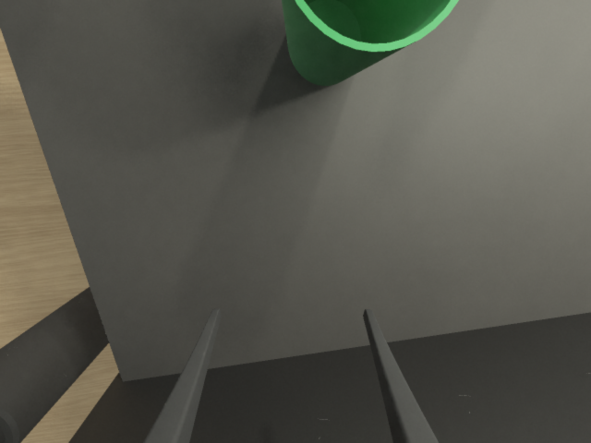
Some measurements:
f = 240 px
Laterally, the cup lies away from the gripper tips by 2.0 inches to the right.
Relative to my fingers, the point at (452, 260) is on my right.
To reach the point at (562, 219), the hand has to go right.
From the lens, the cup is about 7.3 inches away.
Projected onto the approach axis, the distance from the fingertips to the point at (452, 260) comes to 4.4 inches.
